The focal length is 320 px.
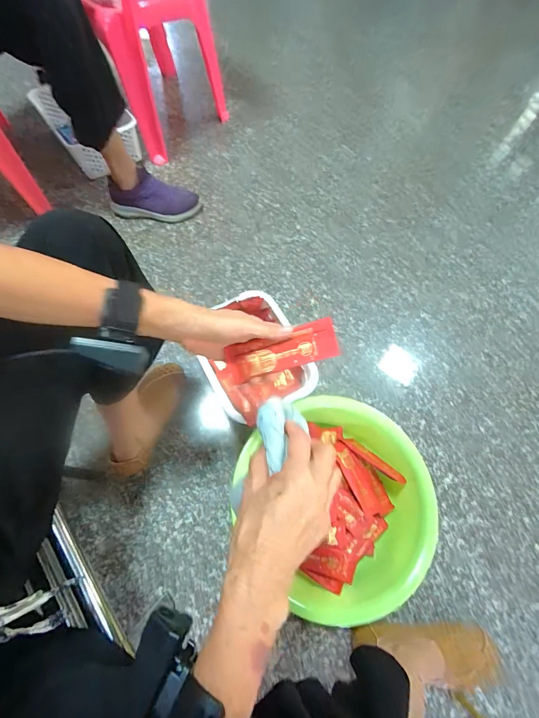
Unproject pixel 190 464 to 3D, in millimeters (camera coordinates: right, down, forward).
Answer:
(-160, 213, 637)

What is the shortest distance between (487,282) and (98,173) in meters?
1.10

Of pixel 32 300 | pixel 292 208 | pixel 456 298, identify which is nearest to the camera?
pixel 32 300

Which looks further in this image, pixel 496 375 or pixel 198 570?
pixel 496 375

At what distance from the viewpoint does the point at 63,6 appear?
1.929ft

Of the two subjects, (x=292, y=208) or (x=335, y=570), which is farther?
(x=292, y=208)

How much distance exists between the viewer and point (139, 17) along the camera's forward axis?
2.442 ft

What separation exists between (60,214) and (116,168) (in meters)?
0.48

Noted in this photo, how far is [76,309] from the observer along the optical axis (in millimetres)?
303

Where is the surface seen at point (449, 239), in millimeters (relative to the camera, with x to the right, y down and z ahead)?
(492, -327, 864)

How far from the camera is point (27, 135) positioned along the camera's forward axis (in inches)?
35.75

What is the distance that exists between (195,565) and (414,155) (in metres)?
1.26

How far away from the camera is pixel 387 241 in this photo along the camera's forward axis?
33.92 inches

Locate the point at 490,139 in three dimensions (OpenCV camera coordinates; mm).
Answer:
(709, -705, 1011)

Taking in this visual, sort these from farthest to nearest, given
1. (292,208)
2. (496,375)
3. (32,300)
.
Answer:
1. (292,208)
2. (496,375)
3. (32,300)

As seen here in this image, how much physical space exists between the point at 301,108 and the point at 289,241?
56.5 cm

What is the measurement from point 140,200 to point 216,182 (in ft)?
0.76

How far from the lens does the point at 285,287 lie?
79.8 cm

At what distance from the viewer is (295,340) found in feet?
1.25

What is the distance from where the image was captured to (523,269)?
825 millimetres

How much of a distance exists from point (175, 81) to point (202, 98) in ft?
0.43

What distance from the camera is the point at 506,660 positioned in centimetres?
52.0
